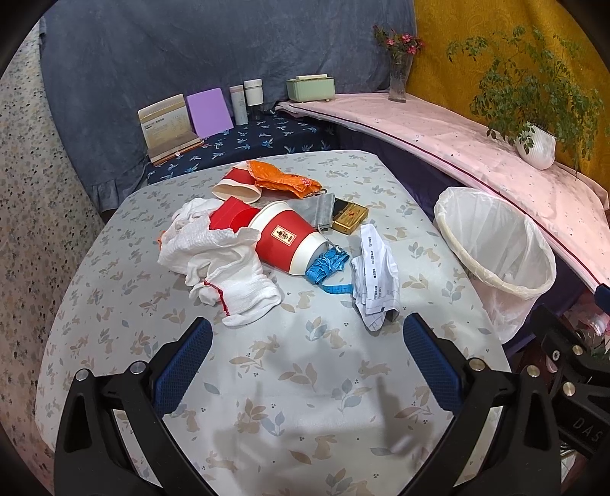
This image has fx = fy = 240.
### Seen from the camera, which is farther off, the orange wrapper at 282,181 or the counter at 305,381?
the orange wrapper

### what is distance of the gold box at 349,221 to the camera
about 12.3 inches

### Distance of the large red paper cup at 289,244 from the lens?
about 10.2 inches

### Need depth of the smaller red cup at 236,185 from the camera.
about 14.5 inches

### How far does the grey pouch at 318,210 lie from the point of view of this shot?
about 12.8 inches

